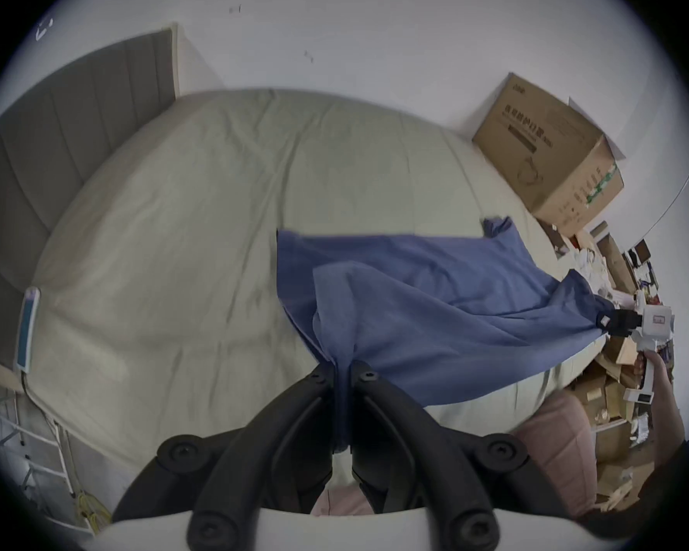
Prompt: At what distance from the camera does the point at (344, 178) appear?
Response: 16.0 inches.

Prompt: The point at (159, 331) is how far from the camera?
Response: 7.6 inches.

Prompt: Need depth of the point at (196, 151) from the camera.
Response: 14.5 inches.

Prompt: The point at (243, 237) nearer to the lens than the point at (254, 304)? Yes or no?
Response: No.

